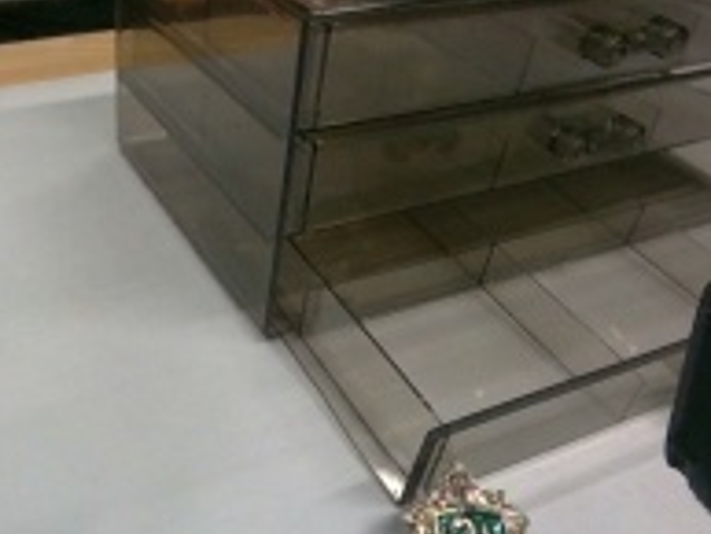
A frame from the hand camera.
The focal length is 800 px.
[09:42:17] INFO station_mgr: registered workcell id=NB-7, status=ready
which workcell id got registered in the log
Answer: NB-7
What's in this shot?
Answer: A smoky see-through drawer unit sits on a pale surface with its bottom drawer pulled out, a green-and-silver ornament near the front corner and a black shape at the right edge.
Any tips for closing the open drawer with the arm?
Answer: Push its front panel in slowly and straight, since it looks like thin, rigid plastic.
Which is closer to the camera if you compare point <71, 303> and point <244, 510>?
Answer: point <244, 510>
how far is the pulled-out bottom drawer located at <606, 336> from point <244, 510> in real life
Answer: ~0.140 metres
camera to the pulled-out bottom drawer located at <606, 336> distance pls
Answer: ~0.281 metres
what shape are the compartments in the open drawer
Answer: Rectangular
